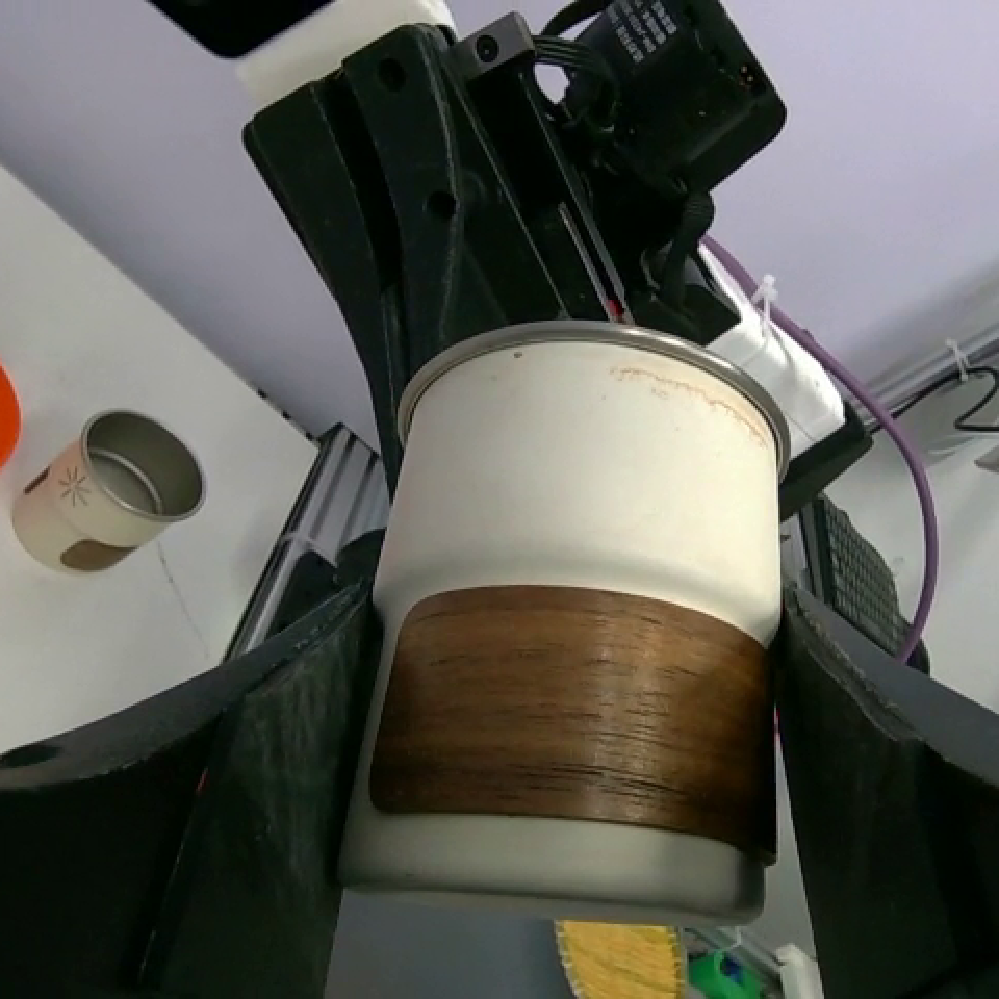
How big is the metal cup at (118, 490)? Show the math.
Actual size ~ 10.5 cm
Endpoints: (46, 563), (174, 435)
Size in pixels = sqrt((174 - 46)**2 + (563 - 435)**2) = 181 px
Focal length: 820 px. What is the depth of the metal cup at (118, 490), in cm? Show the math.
Distance = focal length * actual size / size in pixels = 820 * 10.5 / 181 = 47.6 cm
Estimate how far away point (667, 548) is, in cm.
11.4
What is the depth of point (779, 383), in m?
0.440
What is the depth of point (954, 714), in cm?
8.7
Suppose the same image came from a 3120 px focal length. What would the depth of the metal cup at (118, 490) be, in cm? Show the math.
Distance = focal length * actual size / size in pixels = 3120 * 10.5 / 181 = 181.0 cm
